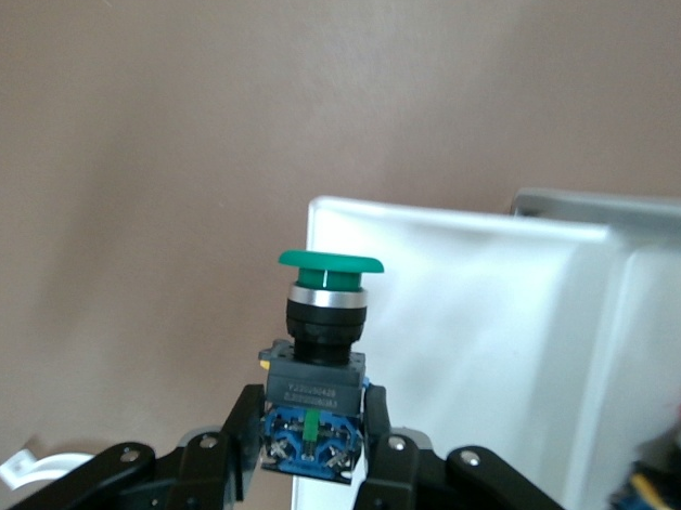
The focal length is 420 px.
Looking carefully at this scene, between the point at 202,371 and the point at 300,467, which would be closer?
the point at 300,467

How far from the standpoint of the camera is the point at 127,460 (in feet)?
0.349

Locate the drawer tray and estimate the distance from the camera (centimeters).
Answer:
[482,322], 29.9 centimeters

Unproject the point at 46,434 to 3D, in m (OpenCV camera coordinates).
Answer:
(-0.281, 0.172, 0.397)

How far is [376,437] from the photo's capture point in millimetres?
121

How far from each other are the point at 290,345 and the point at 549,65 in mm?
273

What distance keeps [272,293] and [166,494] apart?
0.248 m

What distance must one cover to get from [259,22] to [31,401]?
39.4 centimetres

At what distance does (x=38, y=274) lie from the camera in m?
0.364

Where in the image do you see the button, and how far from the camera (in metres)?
(323,332), 0.149 metres

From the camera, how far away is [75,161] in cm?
34.0

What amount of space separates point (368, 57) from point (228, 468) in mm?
284

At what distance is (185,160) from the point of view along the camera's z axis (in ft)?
1.092

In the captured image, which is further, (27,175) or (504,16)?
(27,175)

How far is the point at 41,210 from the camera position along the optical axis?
0.352 m

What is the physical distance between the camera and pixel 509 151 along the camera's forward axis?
310mm

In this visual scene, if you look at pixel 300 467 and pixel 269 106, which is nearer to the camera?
pixel 300 467

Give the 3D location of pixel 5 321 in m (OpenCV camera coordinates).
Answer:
(-0.302, 0.060, 0.376)

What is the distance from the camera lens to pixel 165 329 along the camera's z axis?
1.198 feet
